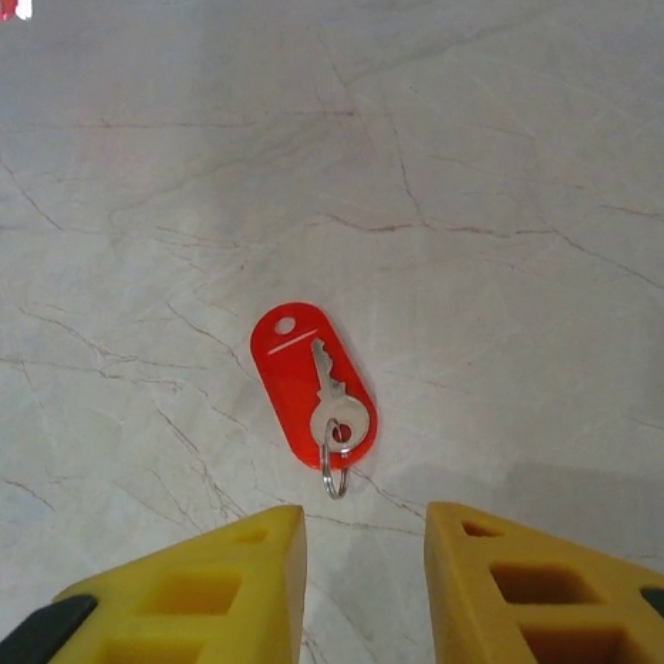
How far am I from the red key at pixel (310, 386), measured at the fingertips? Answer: 5.2 cm.
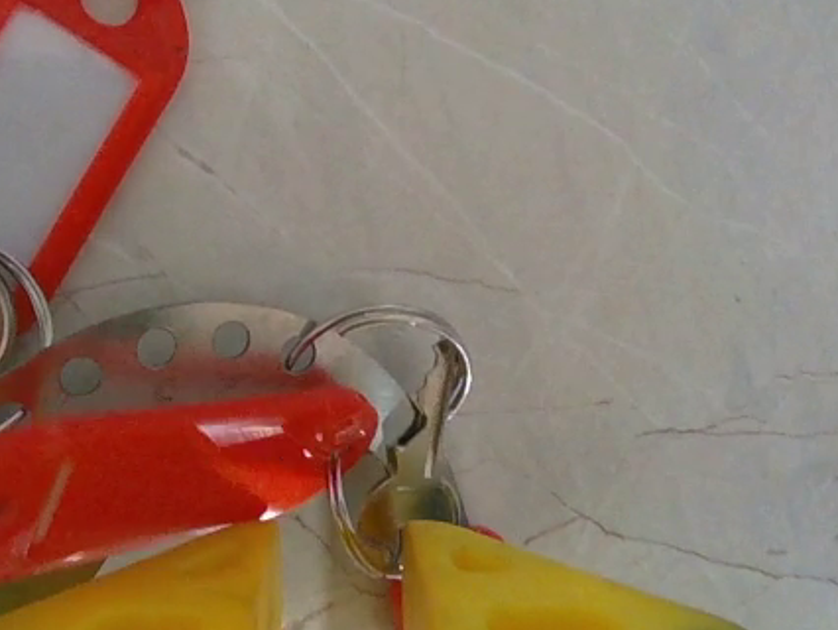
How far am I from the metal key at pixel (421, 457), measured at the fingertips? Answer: 1.7 cm.
